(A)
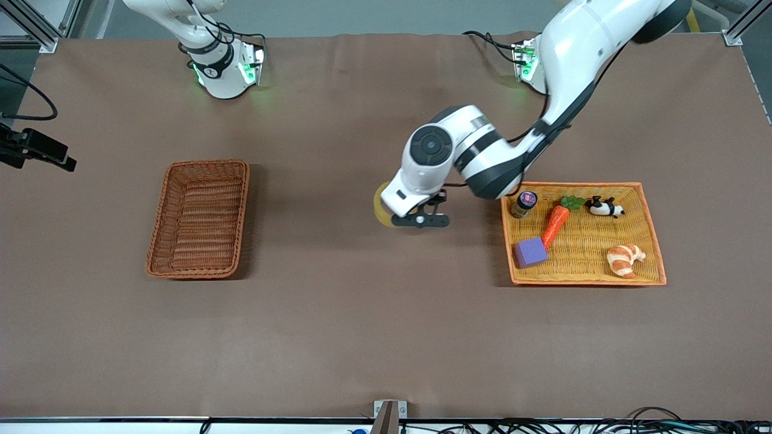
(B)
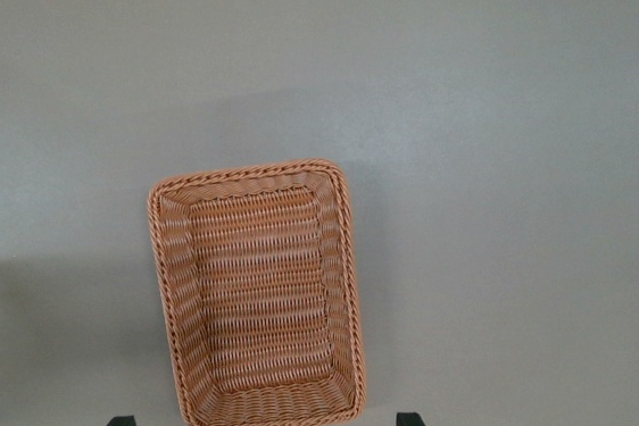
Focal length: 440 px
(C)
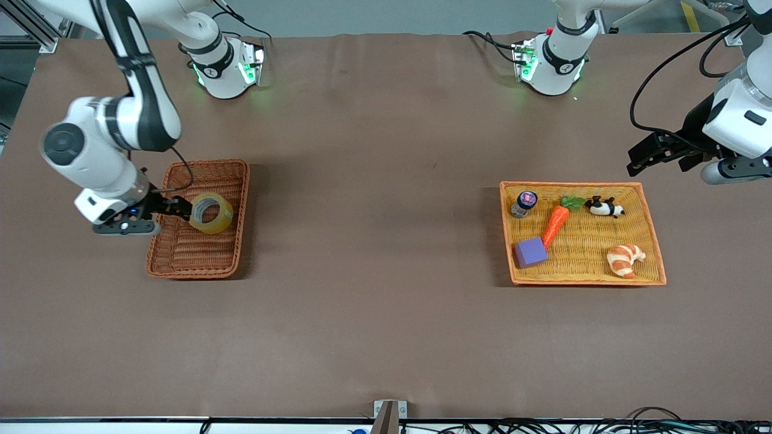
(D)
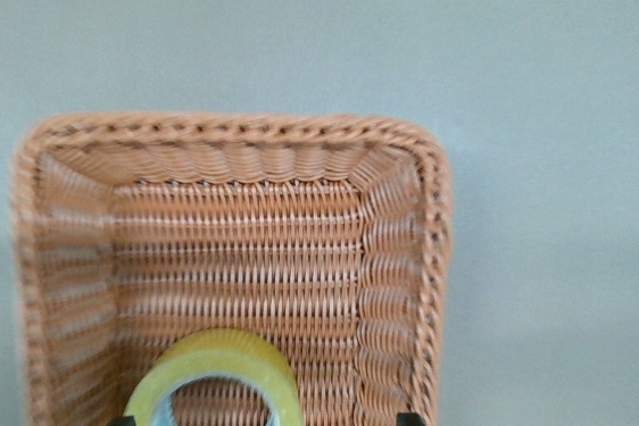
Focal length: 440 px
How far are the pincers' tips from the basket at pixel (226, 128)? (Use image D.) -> about 157 mm
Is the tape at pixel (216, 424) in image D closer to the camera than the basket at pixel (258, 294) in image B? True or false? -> true
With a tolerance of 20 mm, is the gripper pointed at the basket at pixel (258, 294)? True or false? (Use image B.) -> false
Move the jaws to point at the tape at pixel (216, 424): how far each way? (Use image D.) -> left 46 mm, down 78 mm
